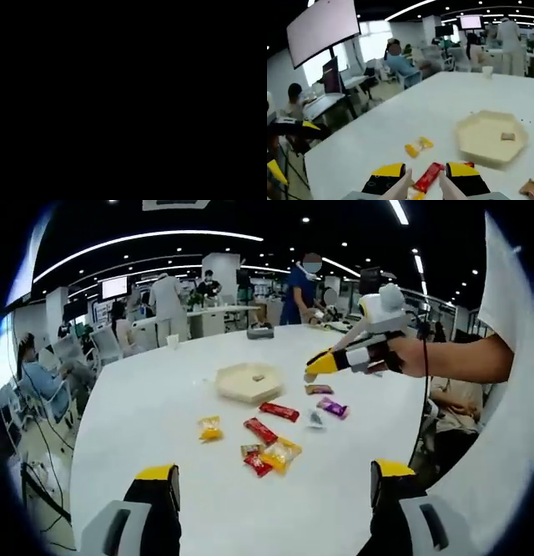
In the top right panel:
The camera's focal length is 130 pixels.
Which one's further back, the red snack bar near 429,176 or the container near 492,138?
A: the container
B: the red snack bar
A
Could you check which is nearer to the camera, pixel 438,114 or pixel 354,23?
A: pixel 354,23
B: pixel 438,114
B
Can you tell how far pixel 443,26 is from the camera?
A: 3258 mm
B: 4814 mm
A
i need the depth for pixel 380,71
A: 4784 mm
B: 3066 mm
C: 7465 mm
A
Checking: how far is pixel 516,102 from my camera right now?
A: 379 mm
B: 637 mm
A
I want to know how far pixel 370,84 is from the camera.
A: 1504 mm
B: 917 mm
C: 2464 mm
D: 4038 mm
C
